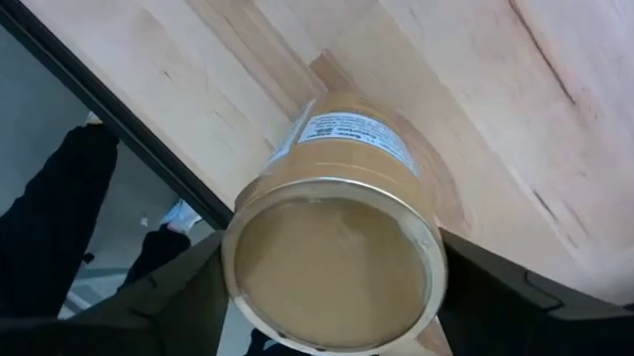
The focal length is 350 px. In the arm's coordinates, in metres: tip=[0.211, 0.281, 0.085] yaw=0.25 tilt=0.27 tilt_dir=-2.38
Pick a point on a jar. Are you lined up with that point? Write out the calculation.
Jar: pixel (334, 239)
Spot straight below the gripper: (333, 247)
Error right in the picture ≈ 0.002 m
Error up in the picture ≈ 0.014 m
Picture right, in the arm's axes = (cos(yaw), sin(yaw)) = (cos(0.25), sin(0.25)) = (0.969, 0.247)
Picture up, in the arm's axes = (-sin(yaw), cos(yaw)) = (-0.247, 0.969)
Move = error right × picture right + error up × picture up = 0.002 × (0.969, 0.247) + 0.014 × (-0.247, 0.969) = (-0.002, 0.014) m
New position = tip + move = (0.211, 0.281) + (-0.002, 0.014) = (0.209, 0.295) m
Length of the move = √((-0.002)² + 0.014²) = 0.014 m
Lined up (within 0.02 m)? 0.014 < 0.02, so yes
